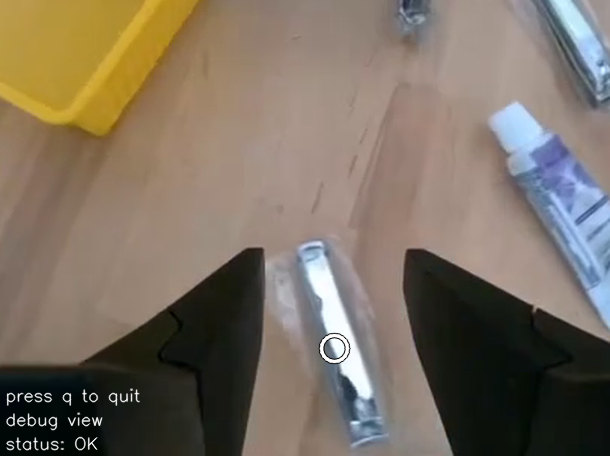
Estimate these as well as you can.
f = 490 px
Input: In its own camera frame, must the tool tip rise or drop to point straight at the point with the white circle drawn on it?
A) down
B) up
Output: A) down
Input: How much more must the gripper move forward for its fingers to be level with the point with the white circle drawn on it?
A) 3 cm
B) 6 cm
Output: B) 6 cm
